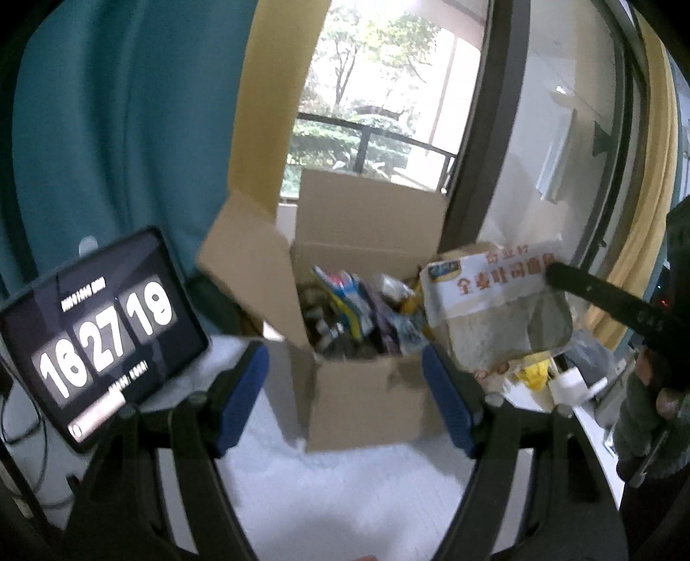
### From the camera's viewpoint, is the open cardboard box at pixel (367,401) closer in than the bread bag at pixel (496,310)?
No.

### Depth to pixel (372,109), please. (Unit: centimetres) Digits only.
171.8

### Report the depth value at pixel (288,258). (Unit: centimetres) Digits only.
33.0

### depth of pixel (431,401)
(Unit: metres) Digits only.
0.246

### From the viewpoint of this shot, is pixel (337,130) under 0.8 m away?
No.

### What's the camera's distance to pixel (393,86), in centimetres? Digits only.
164.4

